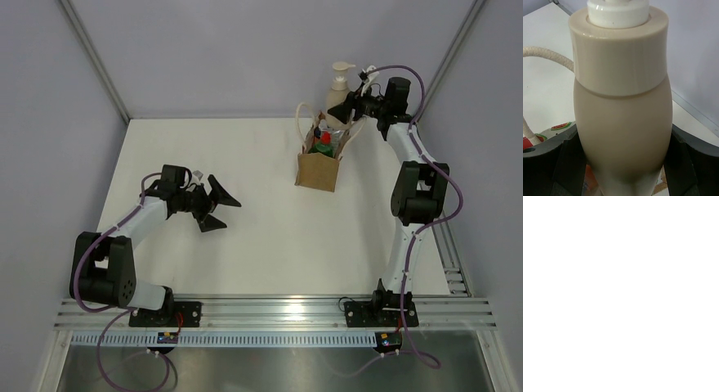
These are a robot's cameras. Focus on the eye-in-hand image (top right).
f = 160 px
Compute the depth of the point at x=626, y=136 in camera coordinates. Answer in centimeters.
Close to 7.6 cm.
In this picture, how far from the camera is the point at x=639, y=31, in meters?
Around 0.057 m.
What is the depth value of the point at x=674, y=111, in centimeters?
I'd say 37.3 cm.
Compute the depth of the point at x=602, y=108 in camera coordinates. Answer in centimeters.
Looks like 7.1 cm.
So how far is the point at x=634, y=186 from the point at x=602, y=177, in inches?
approx 0.9 in
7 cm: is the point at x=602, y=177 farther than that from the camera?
yep
